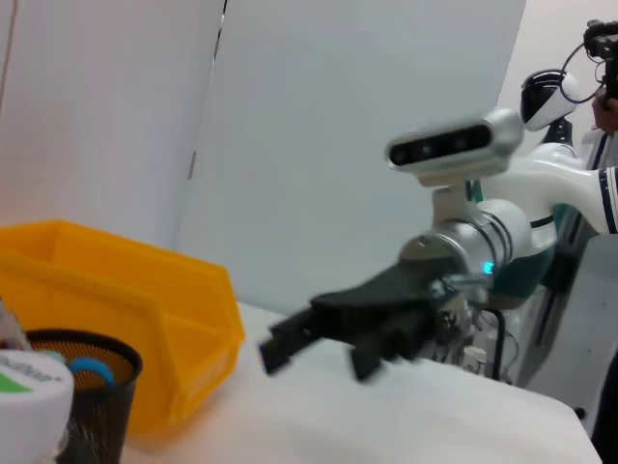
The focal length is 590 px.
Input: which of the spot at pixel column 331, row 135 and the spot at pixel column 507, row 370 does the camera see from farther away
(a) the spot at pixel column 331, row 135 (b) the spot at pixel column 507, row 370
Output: (b)
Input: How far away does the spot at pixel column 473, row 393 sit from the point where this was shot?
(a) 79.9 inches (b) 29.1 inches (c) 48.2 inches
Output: (b)
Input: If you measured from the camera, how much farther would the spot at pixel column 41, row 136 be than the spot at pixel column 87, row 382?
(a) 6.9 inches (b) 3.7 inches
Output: (a)
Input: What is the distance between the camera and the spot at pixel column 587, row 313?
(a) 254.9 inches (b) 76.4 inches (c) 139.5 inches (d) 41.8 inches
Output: (b)
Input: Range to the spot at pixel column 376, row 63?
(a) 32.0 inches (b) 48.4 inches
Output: (a)
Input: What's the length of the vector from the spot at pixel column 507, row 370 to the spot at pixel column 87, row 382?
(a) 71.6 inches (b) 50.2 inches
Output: (a)
